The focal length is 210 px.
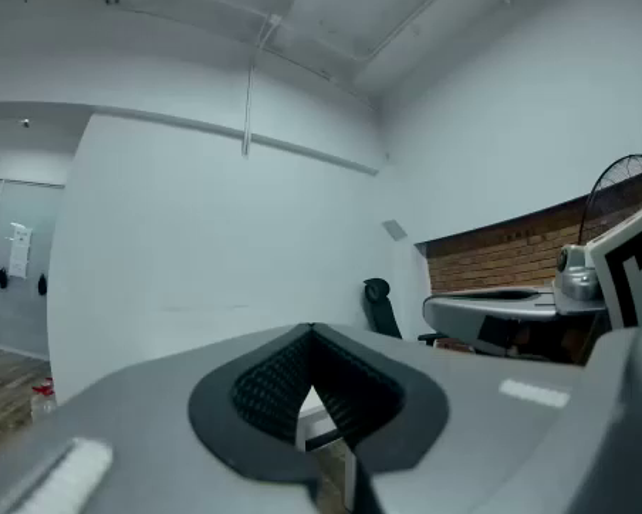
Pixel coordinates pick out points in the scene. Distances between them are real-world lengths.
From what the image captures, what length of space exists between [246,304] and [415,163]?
1.833 metres

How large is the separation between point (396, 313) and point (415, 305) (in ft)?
0.551

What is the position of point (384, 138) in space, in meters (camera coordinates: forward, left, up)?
(2.069, -0.709, 1.284)

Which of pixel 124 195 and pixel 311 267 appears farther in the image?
pixel 311 267

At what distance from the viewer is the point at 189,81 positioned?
1.011 metres

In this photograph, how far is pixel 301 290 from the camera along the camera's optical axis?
1359mm

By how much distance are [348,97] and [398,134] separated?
26.43 inches

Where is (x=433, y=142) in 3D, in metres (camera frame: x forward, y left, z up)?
(1.629, -1.036, 1.000)

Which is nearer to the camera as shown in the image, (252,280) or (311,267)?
(252,280)

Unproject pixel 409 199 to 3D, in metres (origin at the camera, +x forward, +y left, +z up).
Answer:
(1.841, -0.823, 0.513)

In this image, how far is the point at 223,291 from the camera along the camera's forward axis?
1.102 meters

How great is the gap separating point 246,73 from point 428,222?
196.5 cm

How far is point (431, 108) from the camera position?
5.315ft

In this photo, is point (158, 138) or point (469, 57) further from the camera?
point (469, 57)

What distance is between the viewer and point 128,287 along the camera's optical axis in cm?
83.6

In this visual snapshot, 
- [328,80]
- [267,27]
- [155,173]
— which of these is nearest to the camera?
[155,173]

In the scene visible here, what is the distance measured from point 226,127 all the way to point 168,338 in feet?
4.191

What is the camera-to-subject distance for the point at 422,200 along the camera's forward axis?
174.3 cm

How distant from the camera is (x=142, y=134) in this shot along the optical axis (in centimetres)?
89.3

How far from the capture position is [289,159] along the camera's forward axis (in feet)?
4.720

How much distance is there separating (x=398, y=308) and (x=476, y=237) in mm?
877

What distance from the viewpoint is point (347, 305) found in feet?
5.033

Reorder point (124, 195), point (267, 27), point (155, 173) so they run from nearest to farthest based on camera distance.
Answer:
1. point (124, 195)
2. point (155, 173)
3. point (267, 27)
